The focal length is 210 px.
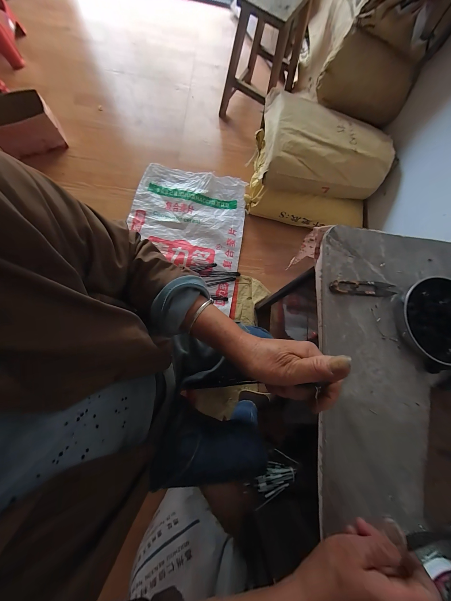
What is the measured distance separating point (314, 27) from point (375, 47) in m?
0.610

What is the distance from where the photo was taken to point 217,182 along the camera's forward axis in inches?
49.76

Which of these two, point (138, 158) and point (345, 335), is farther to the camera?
point (138, 158)

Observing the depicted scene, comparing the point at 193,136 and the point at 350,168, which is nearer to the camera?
the point at 350,168

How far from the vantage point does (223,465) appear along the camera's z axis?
0.477 metres

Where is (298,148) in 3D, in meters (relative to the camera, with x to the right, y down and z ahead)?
(0.330, -0.684, 0.962)

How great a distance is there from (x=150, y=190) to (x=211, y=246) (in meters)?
0.489

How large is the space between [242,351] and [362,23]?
1.438m

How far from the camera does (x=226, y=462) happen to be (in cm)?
47.8

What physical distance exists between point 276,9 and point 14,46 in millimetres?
1738

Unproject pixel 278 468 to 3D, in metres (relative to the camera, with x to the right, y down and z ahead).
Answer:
(0.244, 0.766, 0.974)

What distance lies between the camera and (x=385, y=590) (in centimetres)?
19.5

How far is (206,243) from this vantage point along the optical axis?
1.195 metres

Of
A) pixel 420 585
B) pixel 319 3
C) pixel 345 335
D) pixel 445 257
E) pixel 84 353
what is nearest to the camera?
pixel 84 353

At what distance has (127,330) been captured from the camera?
211 millimetres

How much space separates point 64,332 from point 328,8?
1.987m

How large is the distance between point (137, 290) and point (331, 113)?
1292 millimetres

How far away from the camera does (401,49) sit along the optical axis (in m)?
0.870

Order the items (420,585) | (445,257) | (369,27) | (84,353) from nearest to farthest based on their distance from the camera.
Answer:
(84,353) < (420,585) < (445,257) < (369,27)

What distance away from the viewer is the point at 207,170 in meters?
1.316

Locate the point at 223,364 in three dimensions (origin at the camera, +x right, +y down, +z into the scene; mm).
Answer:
(-5, 144, 481)

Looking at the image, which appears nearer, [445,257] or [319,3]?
[445,257]

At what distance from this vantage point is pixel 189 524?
2.640 ft
